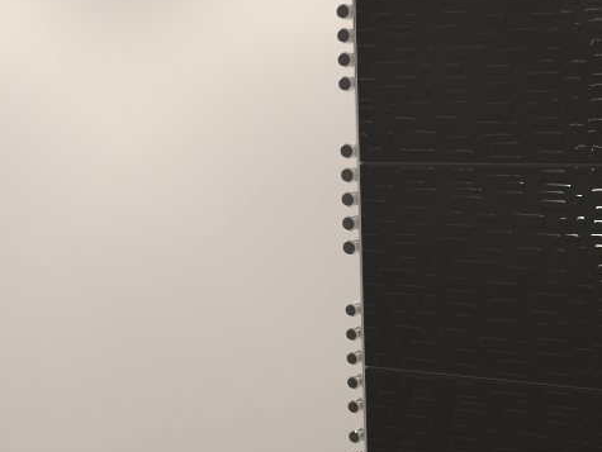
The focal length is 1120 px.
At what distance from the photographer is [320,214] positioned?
114 inches

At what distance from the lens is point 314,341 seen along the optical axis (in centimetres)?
295

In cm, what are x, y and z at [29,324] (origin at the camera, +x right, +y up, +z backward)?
(-80, -29, -336)

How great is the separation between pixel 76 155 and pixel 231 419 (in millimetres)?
861

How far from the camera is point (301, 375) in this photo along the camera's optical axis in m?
2.98

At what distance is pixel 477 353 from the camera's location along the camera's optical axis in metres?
1.51

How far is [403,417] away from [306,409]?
1.45 meters

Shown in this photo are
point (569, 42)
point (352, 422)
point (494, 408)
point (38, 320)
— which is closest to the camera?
point (569, 42)

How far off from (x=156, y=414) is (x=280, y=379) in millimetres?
414

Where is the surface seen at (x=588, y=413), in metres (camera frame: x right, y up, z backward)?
(0.36, -0.23, -1.45)

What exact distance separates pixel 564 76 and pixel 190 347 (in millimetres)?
1894

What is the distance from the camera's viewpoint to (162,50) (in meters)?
3.05

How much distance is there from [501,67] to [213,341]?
179 cm

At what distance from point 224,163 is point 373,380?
1.51m

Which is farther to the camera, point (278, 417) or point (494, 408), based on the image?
point (278, 417)

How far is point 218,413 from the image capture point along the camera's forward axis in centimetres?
310

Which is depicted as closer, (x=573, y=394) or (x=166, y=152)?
(x=573, y=394)

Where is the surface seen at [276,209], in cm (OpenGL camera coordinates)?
(-6, 4, -296)

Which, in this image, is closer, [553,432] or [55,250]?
[553,432]

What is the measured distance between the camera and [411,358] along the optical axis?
5.08 ft

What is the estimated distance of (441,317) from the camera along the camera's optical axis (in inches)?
59.9

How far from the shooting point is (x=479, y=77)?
57.4 inches

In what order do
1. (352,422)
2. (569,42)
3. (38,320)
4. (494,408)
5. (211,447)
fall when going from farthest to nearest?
1. (38,320)
2. (211,447)
3. (352,422)
4. (494,408)
5. (569,42)
